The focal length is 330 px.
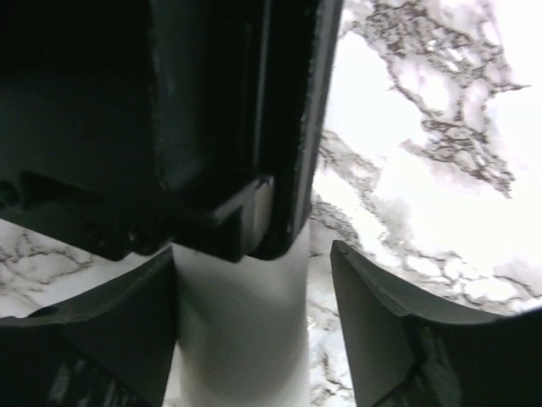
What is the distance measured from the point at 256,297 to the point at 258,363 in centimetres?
2.7

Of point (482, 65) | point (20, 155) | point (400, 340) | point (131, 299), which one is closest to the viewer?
point (20, 155)

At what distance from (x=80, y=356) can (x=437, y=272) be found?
0.176 meters

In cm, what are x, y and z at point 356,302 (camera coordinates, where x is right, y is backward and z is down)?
(2.5, -9.9, 2.9)

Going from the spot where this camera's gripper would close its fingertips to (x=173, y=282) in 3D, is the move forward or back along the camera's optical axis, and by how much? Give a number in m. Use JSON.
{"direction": "back", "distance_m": 0.031}

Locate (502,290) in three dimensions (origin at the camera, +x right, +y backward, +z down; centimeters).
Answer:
(13.5, -19.4, 5.0)

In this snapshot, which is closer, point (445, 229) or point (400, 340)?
point (400, 340)

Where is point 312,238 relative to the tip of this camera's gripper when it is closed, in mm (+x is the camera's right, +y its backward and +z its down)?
(25, -16, -3)

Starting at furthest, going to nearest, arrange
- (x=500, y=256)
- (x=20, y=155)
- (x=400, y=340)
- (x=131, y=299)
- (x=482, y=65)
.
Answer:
(x=500, y=256) → (x=482, y=65) → (x=131, y=299) → (x=400, y=340) → (x=20, y=155)

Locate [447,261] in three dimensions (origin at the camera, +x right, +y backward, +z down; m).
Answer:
(0.096, -0.182, 0.031)

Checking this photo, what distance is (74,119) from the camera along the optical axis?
1.22 inches

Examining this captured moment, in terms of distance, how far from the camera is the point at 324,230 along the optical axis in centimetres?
16.5

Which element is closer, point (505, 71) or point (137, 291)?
point (137, 291)

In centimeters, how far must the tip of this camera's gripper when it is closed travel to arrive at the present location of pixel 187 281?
4.3

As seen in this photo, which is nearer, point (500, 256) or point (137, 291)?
point (137, 291)

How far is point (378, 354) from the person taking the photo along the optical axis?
79 mm

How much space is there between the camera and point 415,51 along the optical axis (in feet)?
0.503

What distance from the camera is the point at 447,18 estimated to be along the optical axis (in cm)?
15.2

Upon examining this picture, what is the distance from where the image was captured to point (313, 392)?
18.6 centimetres

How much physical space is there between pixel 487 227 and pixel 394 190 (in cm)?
6.3

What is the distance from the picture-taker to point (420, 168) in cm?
16.7

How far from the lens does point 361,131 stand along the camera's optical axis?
0.516 feet

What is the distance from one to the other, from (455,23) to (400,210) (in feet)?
0.300

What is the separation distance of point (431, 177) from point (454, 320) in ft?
0.401

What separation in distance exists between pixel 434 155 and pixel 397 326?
0.125 meters

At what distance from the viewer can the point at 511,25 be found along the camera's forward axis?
0.520 feet

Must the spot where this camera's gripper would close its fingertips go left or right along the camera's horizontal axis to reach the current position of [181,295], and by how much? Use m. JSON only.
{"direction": "left", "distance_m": 0.026}
